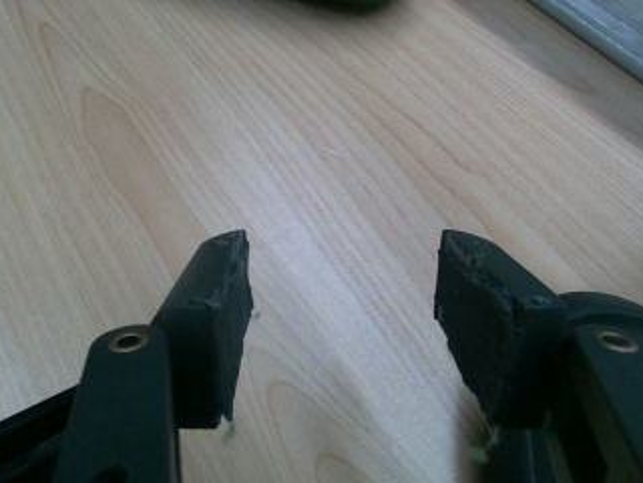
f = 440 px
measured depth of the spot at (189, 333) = 2.8 inches
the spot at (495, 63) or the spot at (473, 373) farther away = The spot at (495, 63)
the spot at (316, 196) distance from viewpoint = 7.8 inches
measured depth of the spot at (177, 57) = 9.1 inches
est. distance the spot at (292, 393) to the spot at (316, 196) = 3.4 inches
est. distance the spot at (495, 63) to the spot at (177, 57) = 6.8 inches
